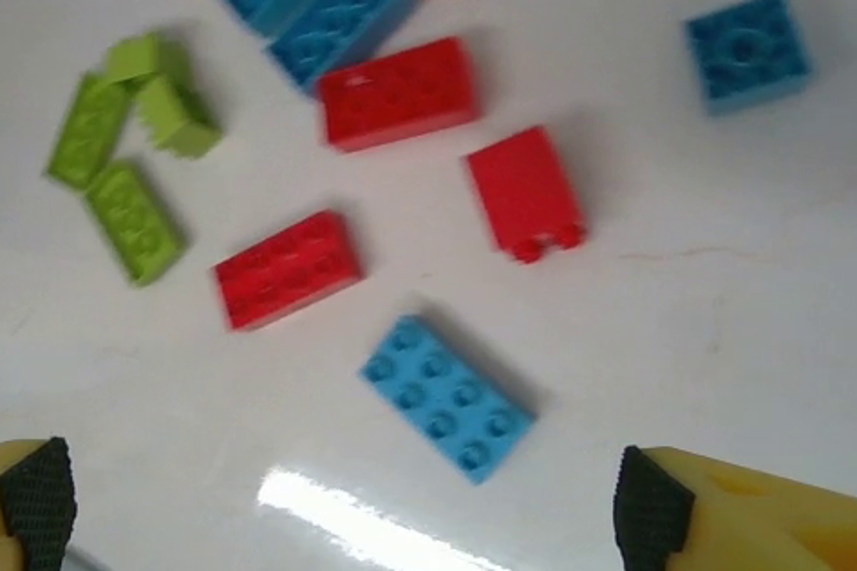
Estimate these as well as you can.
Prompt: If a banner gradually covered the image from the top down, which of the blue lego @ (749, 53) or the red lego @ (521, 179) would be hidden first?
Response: the blue lego

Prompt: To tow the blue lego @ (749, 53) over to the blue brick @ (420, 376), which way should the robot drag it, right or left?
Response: left

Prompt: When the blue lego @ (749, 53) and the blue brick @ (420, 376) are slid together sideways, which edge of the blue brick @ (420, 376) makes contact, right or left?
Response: right

